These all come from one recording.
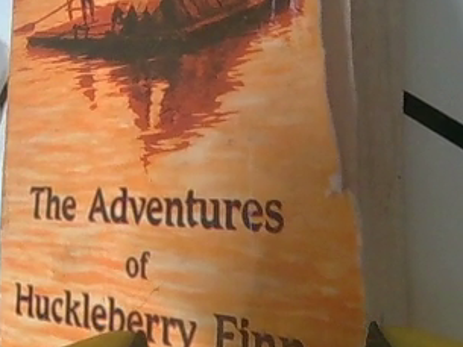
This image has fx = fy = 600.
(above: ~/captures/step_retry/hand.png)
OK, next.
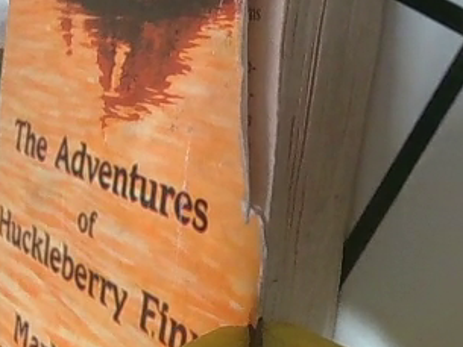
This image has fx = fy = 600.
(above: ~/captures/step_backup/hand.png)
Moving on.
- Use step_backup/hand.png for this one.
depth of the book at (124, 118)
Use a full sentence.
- The book at (124, 118) lies at roughly 11.4 cm from the camera.
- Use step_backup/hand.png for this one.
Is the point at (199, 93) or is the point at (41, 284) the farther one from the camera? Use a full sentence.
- Measured from the camera, the farther of the point at (199, 93) and the point at (41, 284) is the point at (41, 284).
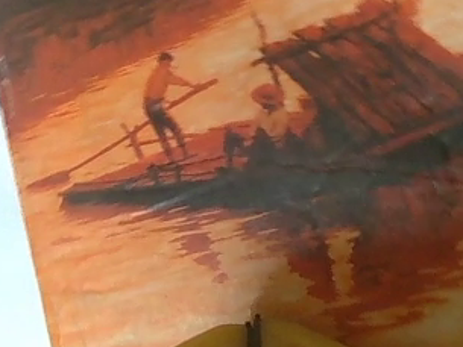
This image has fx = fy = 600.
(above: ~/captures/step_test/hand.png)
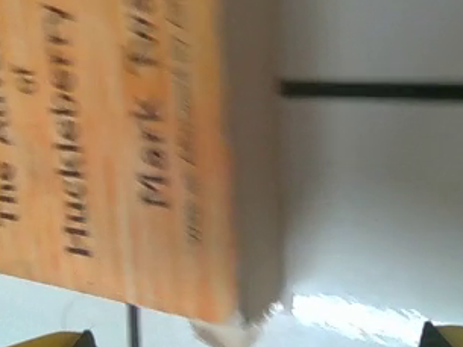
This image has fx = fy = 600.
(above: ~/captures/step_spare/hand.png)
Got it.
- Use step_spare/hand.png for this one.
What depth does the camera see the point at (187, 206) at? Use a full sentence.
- Measured from the camera, the point at (187, 206) is 12.4 cm away.
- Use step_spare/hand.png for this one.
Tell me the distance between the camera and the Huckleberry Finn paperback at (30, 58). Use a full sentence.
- Looking through the camera, the Huckleberry Finn paperback at (30, 58) is about 13.4 cm away.
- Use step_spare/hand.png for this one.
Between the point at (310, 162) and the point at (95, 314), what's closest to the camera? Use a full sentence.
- Of the point at (310, 162) and the point at (95, 314), the lower depth value goes to the point at (310, 162).
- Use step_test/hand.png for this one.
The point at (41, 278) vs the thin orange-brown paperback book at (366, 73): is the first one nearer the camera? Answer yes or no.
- no
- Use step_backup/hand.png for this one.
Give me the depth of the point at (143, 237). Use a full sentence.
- Looking through the camera, the point at (143, 237) is about 11.0 cm away.
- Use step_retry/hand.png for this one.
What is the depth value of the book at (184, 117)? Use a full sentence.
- The book at (184, 117) has a depth from the camera of 12.4 cm.
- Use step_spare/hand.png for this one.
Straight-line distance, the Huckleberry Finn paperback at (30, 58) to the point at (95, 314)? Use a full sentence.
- A string stretched from the Huckleberry Finn paperback at (30, 58) to the point at (95, 314) would measure 7.7 cm.
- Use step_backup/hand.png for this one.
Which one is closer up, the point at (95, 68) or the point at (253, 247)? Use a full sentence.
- From the camera's viewpoint, the closer of the point at (95, 68) and the point at (253, 247) is the point at (253, 247).
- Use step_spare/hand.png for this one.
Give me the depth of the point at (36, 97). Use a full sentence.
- The point at (36, 97) is at a depth of 13.7 cm.
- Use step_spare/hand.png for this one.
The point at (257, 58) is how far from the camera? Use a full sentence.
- The picture puts the point at (257, 58) at a depth of 12.4 cm.
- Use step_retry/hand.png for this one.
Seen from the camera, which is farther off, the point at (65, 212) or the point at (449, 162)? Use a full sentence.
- Checking the point at (65, 212) against the point at (449, 162), the farther from the camera turns out to be the point at (65, 212).
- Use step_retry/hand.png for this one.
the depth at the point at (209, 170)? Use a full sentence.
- The camera is separated from the point at (209, 170) by 12.0 cm.
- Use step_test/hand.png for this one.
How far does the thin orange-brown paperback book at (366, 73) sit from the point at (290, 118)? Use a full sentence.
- The 3D distance between the point at (290, 118) and the thin orange-brown paperback book at (366, 73) comes to 1.5 cm.
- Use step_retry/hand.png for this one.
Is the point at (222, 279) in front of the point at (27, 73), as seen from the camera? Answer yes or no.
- yes
